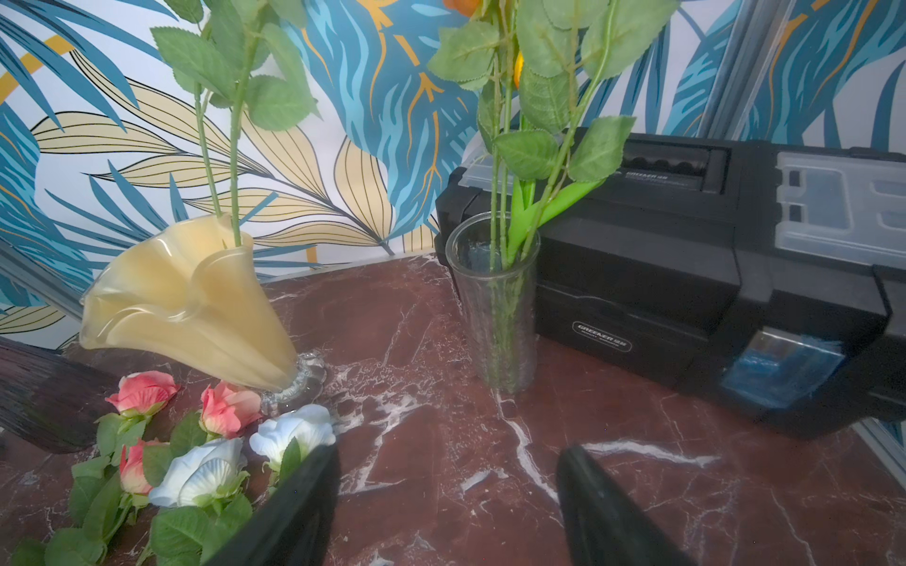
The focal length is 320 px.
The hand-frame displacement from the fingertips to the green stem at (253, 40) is 12.0 centimeters to the left, 12.3 centimeters up and 17.2 centimeters forward.
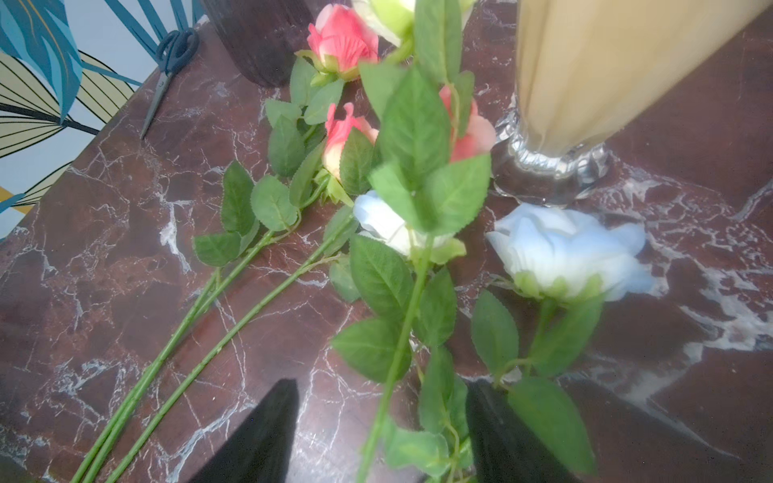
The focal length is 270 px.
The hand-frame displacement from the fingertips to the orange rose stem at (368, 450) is 0.8 centimeters to the left, 11.4 centimeters down and 4.2 centimeters forward.
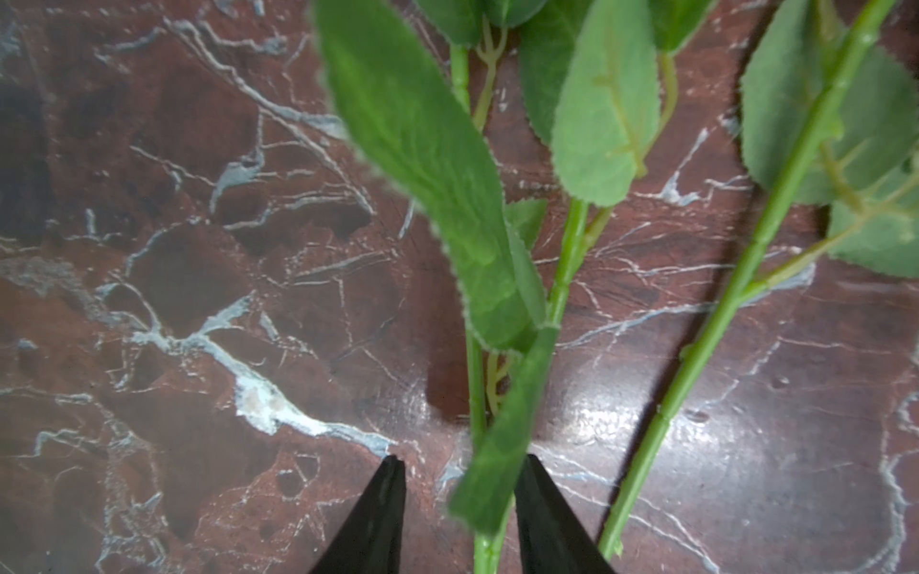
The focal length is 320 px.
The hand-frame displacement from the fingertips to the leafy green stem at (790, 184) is 8.7 centimeters to the right, 7.2 centimeters up and 2.5 centimeters forward.
